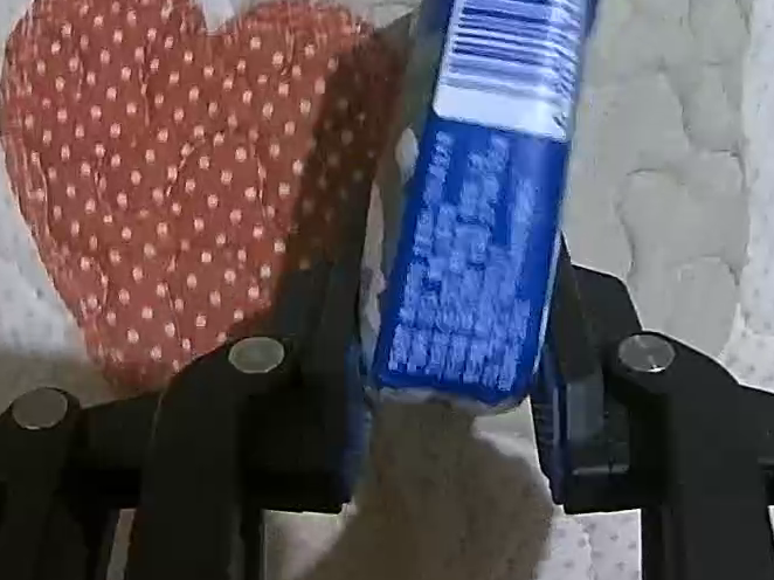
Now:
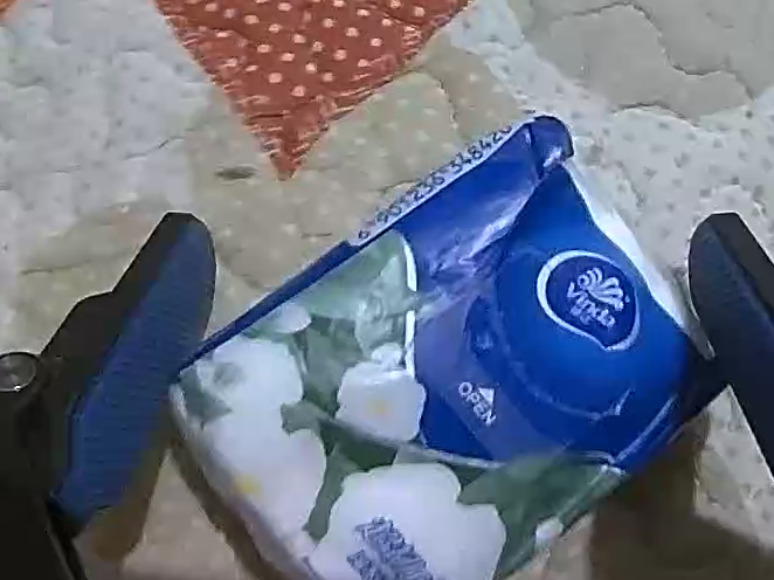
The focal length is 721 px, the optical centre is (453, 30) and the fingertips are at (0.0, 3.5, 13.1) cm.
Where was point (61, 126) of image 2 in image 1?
out of view
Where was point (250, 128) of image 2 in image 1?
[107, 382]
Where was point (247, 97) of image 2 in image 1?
[104, 348]
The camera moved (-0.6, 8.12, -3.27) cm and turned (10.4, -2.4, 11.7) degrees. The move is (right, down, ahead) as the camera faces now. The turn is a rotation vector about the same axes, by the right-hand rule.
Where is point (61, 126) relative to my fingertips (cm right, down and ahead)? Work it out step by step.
Match in image 1: out of view, so can't triangulate
Estimated depth ≈ 13.7 cm
Right of the camera ≈ -8.4 cm
Down from the camera ≈ 2.1 cm
From the fingertips = (right, down, depth) − fingertips = (-8.4, 2.1, 13.7) − (0.0, 3.5, 13.1) = (-8.4, -1.4, 0.6) cm
Between the fingers? no
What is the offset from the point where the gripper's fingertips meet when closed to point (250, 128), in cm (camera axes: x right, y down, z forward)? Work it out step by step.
Match in image 1: (107, 382)
Lens distortion: too large to triangulate
Estimated depth ≈ 13.7 cm
Right of the camera = (x − centre x) × depth / focal length = (250 − 453) × 13.7 / 721 = -3.9 cm
Down from the camera = (y − centre y) × depth / focal length = (128 − 30) × 13.7 / 721 = 1.9 cm
From the fingertips = (right, down, depth) − fingertips = (-3.9, 1.9, 13.7) − (0.0, 3.5, 13.1) = (-3.9, -1.6, 0.6) cm
Between the fingers? maybe
